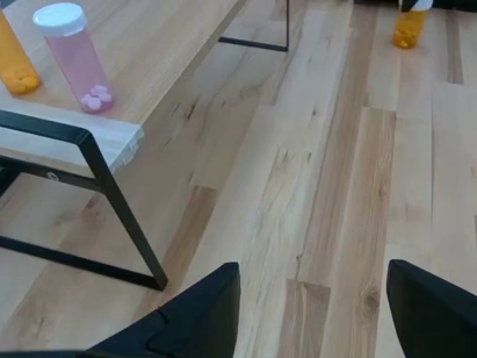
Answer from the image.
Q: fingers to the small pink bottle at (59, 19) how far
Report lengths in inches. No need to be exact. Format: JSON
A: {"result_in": 8}
